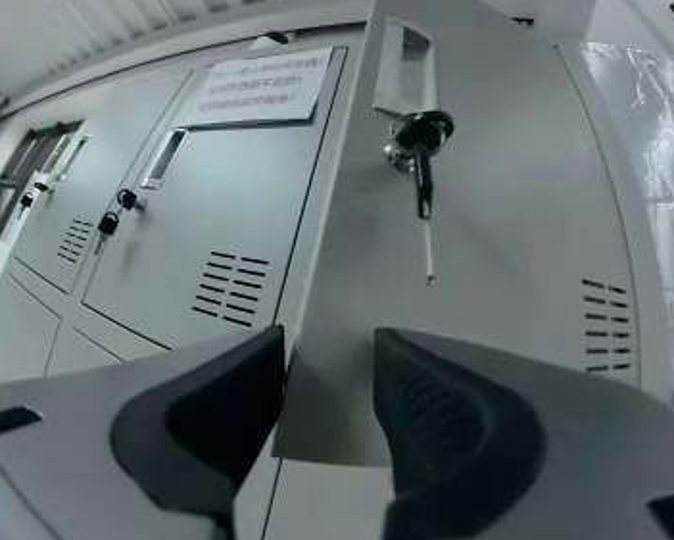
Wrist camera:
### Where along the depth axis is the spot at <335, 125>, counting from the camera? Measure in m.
The spot at <335, 125> sits about 0.290 meters away.

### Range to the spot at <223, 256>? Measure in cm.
It's 27.3 centimeters away.

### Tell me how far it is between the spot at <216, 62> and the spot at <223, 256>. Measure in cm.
Somewhere around 36.9 centimeters.

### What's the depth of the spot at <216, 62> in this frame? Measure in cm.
Approximately 38.8 centimeters.

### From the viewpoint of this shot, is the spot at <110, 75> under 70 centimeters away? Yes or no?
no

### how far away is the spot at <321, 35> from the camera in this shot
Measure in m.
Somewhere near 1.040 meters.

